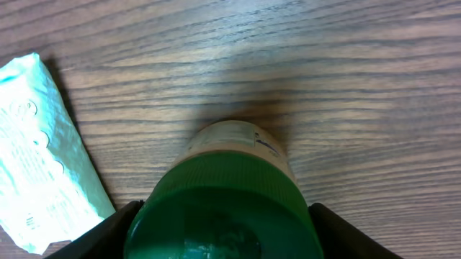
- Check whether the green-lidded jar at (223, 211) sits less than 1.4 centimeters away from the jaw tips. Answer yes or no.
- No.
